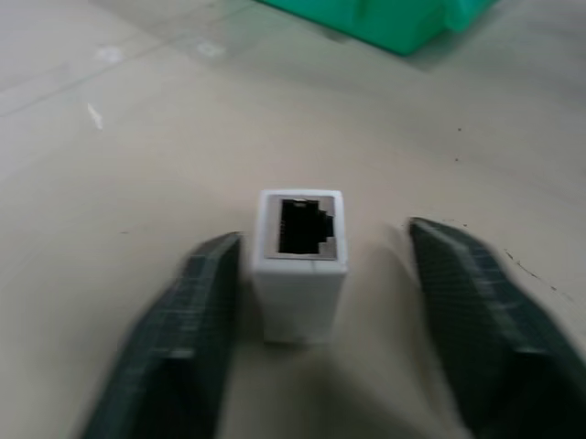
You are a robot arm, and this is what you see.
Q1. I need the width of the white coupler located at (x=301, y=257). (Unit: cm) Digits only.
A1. 1.8

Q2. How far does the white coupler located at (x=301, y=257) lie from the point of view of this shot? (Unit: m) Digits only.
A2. 0.073

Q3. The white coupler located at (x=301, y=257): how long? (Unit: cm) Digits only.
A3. 3.8

